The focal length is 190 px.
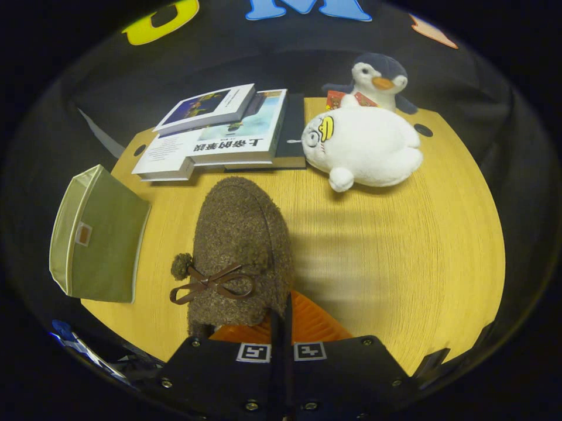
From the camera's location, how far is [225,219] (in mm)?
129

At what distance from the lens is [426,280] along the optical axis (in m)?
0.223

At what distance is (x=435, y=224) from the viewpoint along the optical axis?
26.1 cm

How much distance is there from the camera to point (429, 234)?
25.7 cm

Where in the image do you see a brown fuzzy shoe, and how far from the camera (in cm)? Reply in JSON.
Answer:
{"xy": [242, 234], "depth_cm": 12.2}

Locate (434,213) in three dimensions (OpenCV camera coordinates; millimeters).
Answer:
(282, 2, 271)

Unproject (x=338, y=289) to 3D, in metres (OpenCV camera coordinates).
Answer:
(0.083, 0.130, 0.247)

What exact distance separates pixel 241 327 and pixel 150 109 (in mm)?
885

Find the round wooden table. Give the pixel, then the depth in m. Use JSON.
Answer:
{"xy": [400, 263], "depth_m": 0.247}

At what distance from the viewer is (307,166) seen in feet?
1.164

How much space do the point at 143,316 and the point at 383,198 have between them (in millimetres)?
541

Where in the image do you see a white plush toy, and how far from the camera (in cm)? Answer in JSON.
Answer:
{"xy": [365, 146], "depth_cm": 23.2}

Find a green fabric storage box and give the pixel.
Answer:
(98,240)

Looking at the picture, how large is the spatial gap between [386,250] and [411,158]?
16.5 centimetres

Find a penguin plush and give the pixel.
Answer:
(379, 79)

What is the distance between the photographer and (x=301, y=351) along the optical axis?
58 millimetres

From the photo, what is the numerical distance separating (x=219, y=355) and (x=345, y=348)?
0.171 ft

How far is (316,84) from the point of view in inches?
18.30

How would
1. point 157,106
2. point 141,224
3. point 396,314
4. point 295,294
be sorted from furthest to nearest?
point 157,106
point 141,224
point 396,314
point 295,294

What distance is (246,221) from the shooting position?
0.127 m

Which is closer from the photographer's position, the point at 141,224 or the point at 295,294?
the point at 295,294

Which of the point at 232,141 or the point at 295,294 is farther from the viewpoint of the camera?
the point at 232,141
